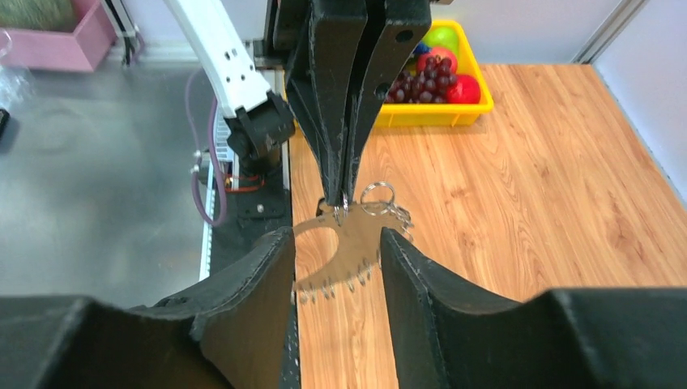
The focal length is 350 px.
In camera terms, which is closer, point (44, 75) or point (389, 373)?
point (389, 373)

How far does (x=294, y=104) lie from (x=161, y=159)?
17.37 inches

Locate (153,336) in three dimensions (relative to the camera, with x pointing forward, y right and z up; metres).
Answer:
(0.046, -0.025, -0.019)

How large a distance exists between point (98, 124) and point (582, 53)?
1.050m

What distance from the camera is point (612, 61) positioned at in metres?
0.780

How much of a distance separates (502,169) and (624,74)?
41.4 centimetres

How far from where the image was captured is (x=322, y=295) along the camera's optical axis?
48.8 centimetres

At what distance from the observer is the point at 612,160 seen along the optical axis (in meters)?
0.669

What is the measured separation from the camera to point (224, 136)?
604mm

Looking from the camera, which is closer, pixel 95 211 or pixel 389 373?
pixel 389 373

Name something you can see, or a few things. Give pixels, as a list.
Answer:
- keyring (354, 250)
- hoop (377, 198)

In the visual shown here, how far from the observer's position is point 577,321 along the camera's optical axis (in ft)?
0.107

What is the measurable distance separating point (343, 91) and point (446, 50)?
1.894 feet

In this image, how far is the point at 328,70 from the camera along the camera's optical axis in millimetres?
154

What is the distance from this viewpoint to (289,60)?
0.194 m

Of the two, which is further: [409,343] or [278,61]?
[278,61]

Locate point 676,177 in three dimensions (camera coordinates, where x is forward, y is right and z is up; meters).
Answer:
(0.655, 0.639, 0.028)

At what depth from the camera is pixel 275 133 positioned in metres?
0.464
